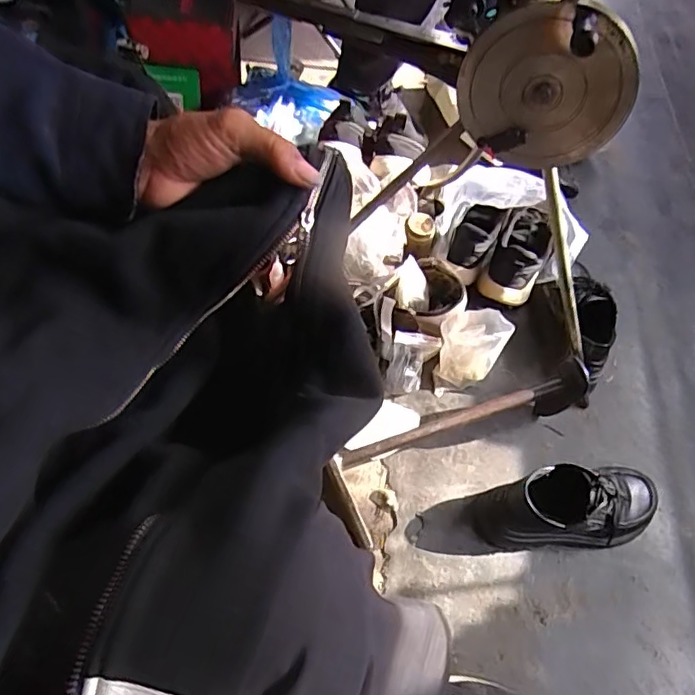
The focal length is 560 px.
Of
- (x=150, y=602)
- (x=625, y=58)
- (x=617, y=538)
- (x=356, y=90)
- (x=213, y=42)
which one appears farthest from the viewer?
(x=356, y=90)

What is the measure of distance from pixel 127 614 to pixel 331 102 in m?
0.864

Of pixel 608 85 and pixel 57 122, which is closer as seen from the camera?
pixel 57 122

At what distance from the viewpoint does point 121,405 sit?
14.25 inches

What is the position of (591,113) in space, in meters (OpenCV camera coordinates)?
(0.241, -0.232, 0.555)

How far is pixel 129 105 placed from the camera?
33.4cm

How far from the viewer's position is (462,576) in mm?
714

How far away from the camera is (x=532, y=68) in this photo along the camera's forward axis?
531mm

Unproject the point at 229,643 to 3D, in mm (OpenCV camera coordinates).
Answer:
(-53, 132, 250)

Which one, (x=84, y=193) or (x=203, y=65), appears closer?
(x=84, y=193)

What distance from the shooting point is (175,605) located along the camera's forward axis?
254mm

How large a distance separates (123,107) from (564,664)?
754 mm

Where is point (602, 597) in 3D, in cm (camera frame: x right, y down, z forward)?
(32.9, 32.3, 72.4)

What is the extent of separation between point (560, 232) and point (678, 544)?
17.95 inches

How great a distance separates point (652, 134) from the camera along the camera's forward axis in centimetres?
122.4

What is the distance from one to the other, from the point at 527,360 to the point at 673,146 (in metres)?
0.711

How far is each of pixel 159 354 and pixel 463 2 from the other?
1.646 ft

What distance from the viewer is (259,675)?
25.1 cm

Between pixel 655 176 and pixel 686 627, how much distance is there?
0.900 metres

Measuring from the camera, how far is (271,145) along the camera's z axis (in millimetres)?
338

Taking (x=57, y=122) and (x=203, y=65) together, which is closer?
(x=57, y=122)

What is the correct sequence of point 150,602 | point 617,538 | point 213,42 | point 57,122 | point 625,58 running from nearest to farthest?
1. point 150,602
2. point 57,122
3. point 625,58
4. point 617,538
5. point 213,42

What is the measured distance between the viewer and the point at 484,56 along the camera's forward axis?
530 millimetres
